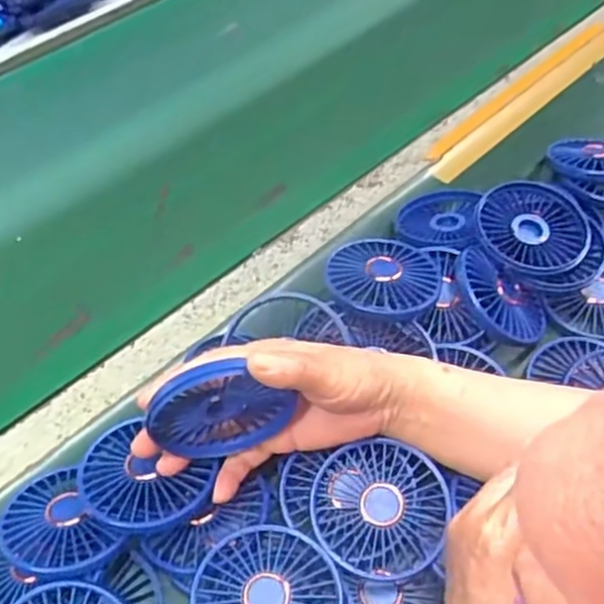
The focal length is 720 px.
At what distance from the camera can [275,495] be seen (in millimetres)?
485

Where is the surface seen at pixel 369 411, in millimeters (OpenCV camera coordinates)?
(42, 68, 446)

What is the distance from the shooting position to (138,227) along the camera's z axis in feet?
2.222

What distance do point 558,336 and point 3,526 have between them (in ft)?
1.378

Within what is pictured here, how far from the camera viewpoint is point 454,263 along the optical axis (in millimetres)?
573

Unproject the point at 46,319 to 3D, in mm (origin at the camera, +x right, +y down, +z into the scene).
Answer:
(-225, 16, 636)

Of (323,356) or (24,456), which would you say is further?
(24,456)

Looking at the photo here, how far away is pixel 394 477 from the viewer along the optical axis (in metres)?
0.463

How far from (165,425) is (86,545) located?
0.094 metres

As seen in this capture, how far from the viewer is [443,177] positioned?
26.67 inches

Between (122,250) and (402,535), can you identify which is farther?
(122,250)

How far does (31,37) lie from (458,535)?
2.248ft

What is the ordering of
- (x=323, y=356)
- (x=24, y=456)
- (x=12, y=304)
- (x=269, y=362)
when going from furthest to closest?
(x=12, y=304) → (x=24, y=456) → (x=323, y=356) → (x=269, y=362)

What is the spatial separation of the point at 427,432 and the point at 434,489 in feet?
0.119

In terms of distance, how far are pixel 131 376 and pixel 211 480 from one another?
12.8cm

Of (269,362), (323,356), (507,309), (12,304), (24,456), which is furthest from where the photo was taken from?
(12,304)

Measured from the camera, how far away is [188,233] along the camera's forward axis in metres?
0.678

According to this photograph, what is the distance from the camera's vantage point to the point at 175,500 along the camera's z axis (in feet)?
1.438

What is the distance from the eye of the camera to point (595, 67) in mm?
789

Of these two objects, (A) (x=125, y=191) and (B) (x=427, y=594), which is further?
(A) (x=125, y=191)

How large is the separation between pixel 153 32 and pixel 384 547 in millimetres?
627

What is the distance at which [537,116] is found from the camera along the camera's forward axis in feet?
2.420

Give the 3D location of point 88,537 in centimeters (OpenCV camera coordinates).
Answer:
(-13.2, 14.5, 43.8)
